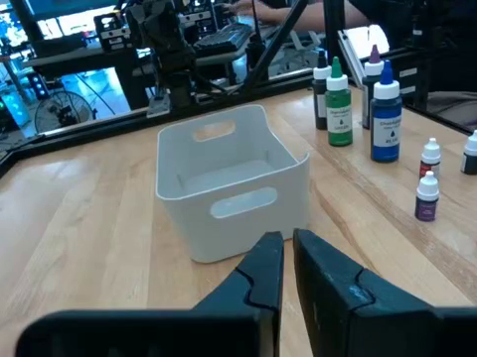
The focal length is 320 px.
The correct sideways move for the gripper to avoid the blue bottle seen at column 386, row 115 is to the left.
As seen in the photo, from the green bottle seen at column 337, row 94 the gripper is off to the left.
